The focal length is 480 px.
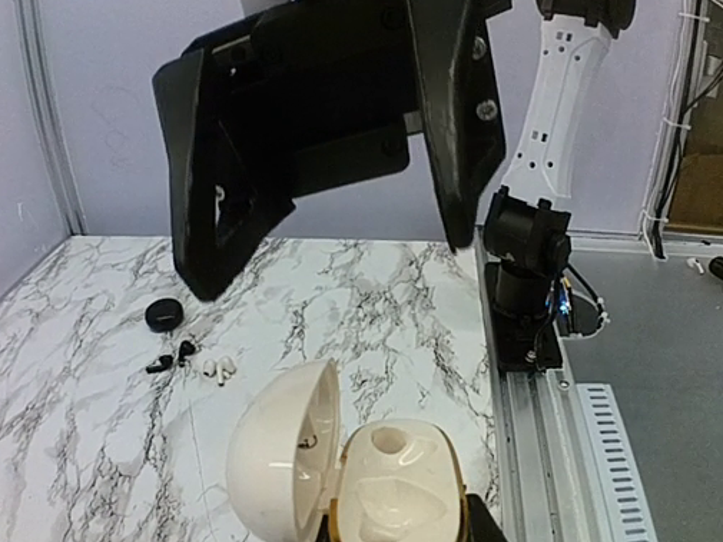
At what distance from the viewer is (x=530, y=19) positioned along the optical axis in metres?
0.554

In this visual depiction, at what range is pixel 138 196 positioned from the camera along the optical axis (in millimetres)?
786

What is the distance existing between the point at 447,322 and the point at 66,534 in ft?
1.449

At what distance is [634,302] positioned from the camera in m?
0.547

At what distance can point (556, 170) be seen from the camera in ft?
1.397

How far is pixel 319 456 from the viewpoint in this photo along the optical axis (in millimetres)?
87

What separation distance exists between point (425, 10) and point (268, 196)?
8.0cm

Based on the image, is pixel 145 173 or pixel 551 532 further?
pixel 145 173

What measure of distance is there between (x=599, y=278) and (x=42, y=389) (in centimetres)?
70.9

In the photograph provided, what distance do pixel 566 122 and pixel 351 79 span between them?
1.111 ft

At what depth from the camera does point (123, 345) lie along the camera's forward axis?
52.3 cm

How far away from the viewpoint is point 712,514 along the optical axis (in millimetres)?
295

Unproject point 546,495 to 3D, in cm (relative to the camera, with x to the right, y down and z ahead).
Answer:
(14.7, 18.3, 34.2)

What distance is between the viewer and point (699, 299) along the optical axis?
1.766 feet

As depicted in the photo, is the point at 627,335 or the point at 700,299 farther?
the point at 700,299

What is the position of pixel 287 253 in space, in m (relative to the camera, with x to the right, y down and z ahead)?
(-0.105, -0.024, 0.679)

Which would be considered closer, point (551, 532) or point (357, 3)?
point (357, 3)

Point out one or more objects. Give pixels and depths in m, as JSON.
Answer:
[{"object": "black round puck", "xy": [163, 316], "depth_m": 0.539}, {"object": "earbuds", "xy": [161, 365], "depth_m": 0.487}, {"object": "charging case", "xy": [392, 506], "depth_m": 0.074}]
